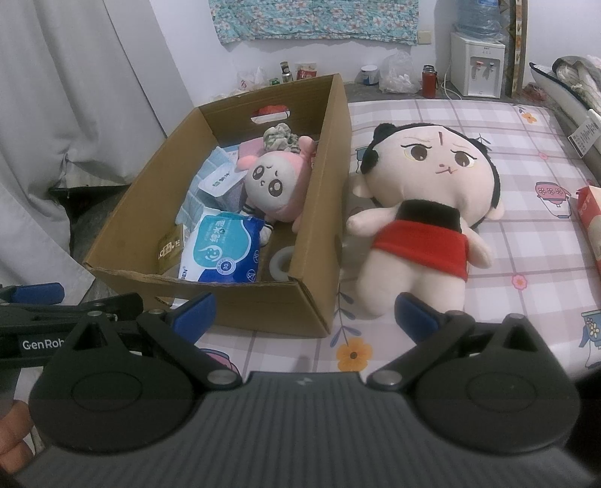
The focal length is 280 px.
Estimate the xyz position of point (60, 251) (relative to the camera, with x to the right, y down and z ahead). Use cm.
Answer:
(-101.9, 7.8, 87.0)

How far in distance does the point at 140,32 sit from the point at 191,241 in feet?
4.665

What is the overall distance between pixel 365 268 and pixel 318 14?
5.380 ft

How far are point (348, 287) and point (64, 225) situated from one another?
5.133 feet

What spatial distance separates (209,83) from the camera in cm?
137.7

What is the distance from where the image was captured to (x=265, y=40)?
4.737ft

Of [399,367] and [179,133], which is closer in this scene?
[399,367]

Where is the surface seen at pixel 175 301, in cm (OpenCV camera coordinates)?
(-12.9, 7.0, 26.5)

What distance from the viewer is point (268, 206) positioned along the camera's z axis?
345 millimetres

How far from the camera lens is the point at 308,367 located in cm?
25.0

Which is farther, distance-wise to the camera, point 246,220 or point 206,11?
point 206,11

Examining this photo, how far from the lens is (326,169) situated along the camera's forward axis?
0.267 metres

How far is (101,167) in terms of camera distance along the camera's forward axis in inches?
47.75

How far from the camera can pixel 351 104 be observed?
0.548 metres

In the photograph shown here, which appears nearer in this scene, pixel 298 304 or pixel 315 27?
pixel 298 304

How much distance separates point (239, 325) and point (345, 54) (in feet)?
5.546

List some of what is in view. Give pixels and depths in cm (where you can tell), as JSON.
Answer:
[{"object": "cardboard box", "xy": [327, 158], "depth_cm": 27.0}, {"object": "pink round plush", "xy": [276, 180], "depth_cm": 33.4}, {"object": "big doll", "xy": [425, 210], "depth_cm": 23.1}, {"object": "water dispenser", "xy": [477, 64]}, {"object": "pillow", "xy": [564, 83]}, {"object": "red-and-white carton", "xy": [590, 222]}]

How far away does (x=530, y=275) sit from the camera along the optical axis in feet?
0.789
